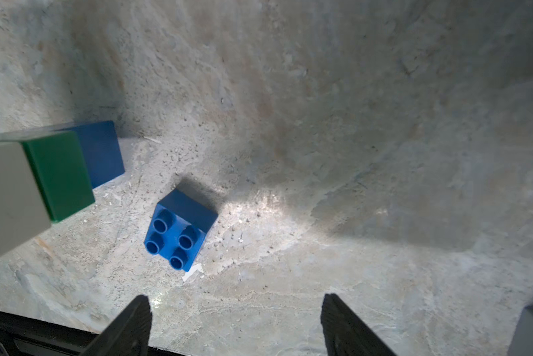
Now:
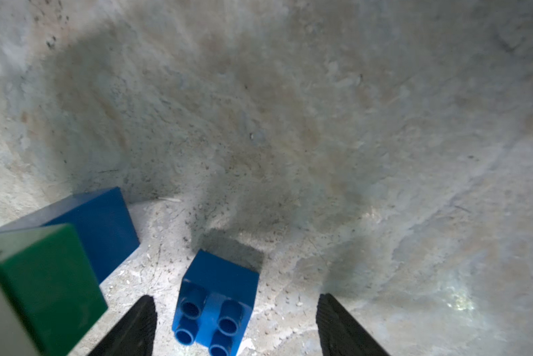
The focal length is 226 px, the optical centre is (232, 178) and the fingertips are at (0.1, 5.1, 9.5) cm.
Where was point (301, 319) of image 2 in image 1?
[241, 253]
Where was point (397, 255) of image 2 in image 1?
[314, 213]
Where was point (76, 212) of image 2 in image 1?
[78, 129]
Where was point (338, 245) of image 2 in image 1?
[274, 199]
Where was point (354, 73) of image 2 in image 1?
[302, 66]
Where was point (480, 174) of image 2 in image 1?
[377, 161]
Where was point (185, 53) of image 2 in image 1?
[180, 22]
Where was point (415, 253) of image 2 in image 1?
[327, 213]
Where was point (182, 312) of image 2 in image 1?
[152, 228]
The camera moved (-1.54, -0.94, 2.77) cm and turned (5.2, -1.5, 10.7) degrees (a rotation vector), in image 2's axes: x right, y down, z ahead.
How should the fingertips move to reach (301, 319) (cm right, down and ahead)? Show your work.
Match in image 1: (241, 253)
Lens distortion: small
Without the rotation = (241, 253) rotated by (-5.2, 1.5, -10.7) degrees = (264, 273)
Disparity in y = 273 - 319 = -46 px
Pixels from centre = 273 - 178 = 95 px
Depth = (focal length × move down - pixels from centre × move ahead) / disparity = (226 × (-0.94) - 95 × 2.77) / (-46) = (-212.44 - 263.15) / (-46) = -475.59 / (-46) = 10.3 cm
Right of the camera ≈ 3.1 cm
Down from the camera ≈ 6.0 cm
Offset = (right, down, depth) - fingertips = (3.1, 6.0, 10.3) - (0.1, 5.1, 9.5) = (3.0, 0.9, 0.8) cm
Is that point where the fingertips would close? maybe
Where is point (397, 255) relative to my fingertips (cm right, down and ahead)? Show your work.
Match in image 1: (314, 213)
Lens distortion: small
Without the rotation = (314, 213) rotated by (-5.2, 1.5, -10.7) degrees = (329, 218)
Disparity in x = 329 - 397 = -68 px
Pixels from centre = 329 - 232 = 97 px
Depth = (focal length × move right - pixels from centre × move ahead) / disparity = (226 × (-1.54) - 97 × 2.77) / (-68) = (-348.04 - 268.69) / (-68) = -616.73 / (-68) = 9.1 cm
Right of the camera ≈ 6.6 cm
Down from the camera ≈ 2.9 cm
Offset = (right, down, depth) - fingertips = (6.6, 2.9, 9.1) - (0.1, 5.1, 9.5) = (6.5, -2.2, -0.4) cm
Is that point where the fingertips would close? no
